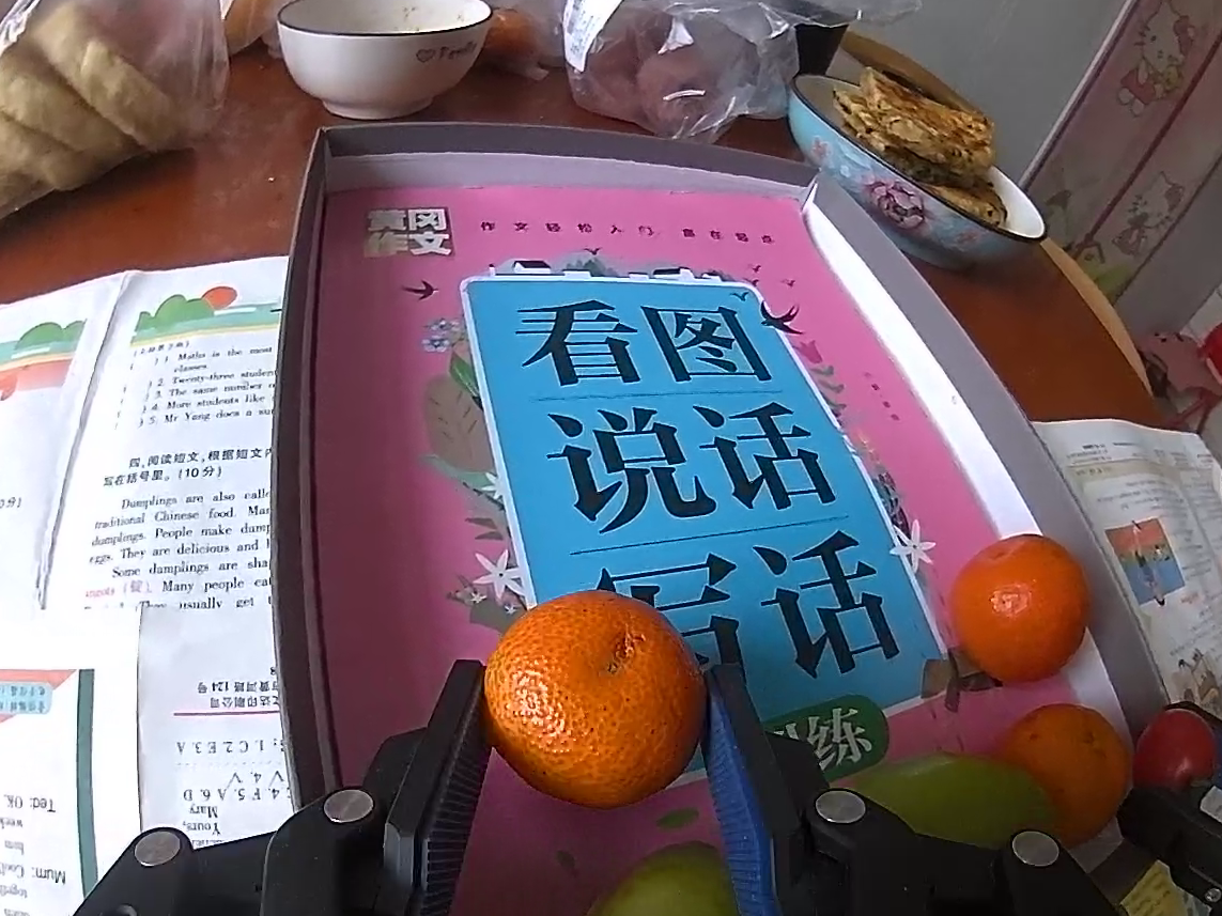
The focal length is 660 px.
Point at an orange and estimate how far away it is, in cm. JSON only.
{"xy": [594, 693], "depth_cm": 10.2}
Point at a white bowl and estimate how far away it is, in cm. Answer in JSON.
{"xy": [375, 51], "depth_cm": 23.6}
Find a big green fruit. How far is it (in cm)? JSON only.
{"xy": [969, 798], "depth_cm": 10.8}
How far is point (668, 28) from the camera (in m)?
0.277
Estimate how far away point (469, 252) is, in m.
0.219
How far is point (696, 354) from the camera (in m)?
0.215
